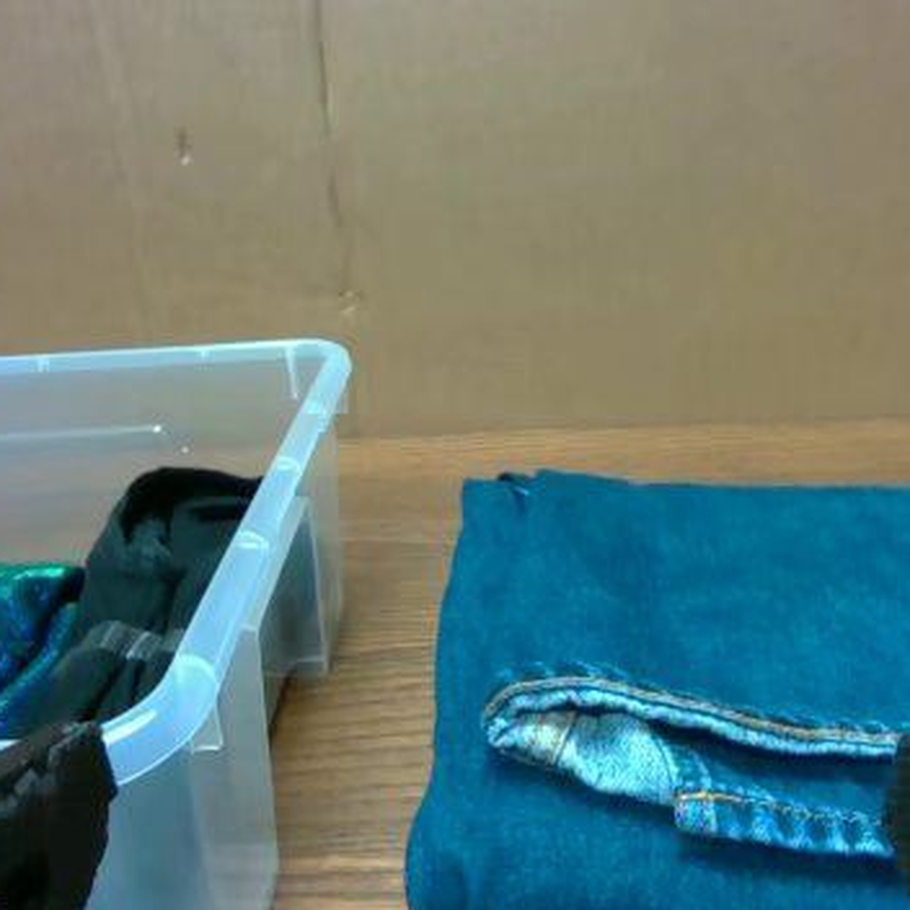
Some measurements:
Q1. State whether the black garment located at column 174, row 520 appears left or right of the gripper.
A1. left

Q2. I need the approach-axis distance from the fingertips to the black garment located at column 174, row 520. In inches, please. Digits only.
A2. 8.2

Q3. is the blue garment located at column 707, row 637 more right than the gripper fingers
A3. yes

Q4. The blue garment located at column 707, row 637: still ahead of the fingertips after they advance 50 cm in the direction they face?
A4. no

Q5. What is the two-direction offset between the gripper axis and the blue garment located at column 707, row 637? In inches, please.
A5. right 3.2, down 5.1

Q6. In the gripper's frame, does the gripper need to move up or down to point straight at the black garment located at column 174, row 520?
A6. down

